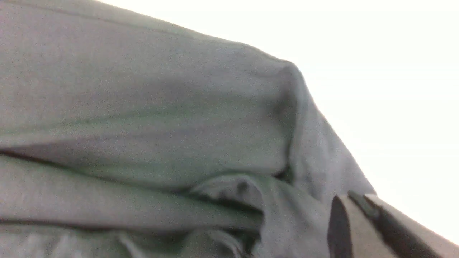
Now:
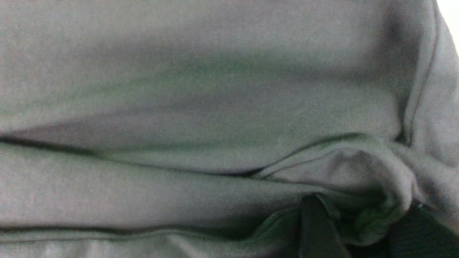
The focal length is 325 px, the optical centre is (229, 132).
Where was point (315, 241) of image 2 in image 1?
on the gripper
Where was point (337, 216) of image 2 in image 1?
on the gripper
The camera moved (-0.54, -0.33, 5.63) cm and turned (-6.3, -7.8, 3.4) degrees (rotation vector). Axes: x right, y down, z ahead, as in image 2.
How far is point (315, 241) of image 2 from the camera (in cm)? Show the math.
In image 1: it moves with the camera, so can't triangulate
Depth by eye ≈ 8.9 cm
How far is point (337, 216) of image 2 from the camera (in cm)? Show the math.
In image 1: it moves with the camera, so can't triangulate
Depth by eye ≈ 10.7 cm
